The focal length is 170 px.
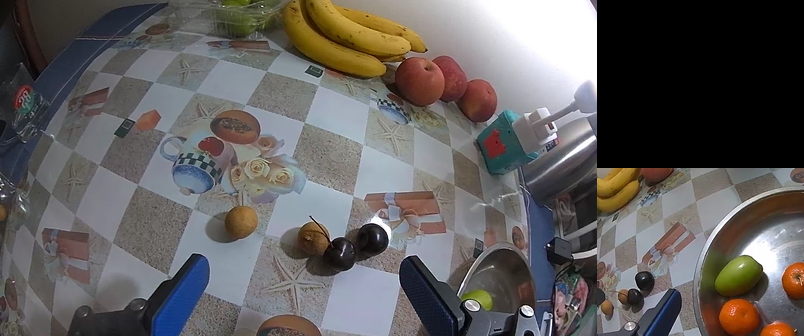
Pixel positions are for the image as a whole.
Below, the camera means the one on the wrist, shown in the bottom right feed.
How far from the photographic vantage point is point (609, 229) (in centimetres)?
36.5

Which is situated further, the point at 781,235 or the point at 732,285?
the point at 781,235

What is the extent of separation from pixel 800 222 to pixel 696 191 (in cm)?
17.5

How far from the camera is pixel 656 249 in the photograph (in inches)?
10.74

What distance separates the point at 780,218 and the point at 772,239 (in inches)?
1.14

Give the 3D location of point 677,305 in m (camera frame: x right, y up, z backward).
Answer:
(-0.017, -0.036, -0.112)

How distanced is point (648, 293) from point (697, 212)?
0.14 m

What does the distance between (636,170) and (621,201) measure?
7.7cm

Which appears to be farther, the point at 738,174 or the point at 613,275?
the point at 613,275

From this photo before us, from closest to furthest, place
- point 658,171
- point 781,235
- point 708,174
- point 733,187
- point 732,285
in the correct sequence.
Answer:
point 732,285
point 781,235
point 733,187
point 708,174
point 658,171

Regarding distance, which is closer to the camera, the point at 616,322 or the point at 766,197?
the point at 766,197

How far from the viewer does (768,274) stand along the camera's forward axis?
0.597ft

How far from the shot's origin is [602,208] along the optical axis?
0.38 meters

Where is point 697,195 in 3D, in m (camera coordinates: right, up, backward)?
(-0.007, 0.092, -0.273)

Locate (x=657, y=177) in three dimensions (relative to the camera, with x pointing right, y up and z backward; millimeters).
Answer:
(-99, 151, -328)

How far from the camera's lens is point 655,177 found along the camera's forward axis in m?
0.33

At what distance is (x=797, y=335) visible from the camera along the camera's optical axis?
0.14 m

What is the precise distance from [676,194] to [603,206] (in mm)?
225

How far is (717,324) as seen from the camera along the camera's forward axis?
0.559 ft

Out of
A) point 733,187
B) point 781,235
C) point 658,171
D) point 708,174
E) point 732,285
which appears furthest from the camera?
point 658,171

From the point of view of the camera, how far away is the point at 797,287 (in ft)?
0.45

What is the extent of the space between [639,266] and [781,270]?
22.0 cm

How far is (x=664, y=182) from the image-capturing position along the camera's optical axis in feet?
1.10
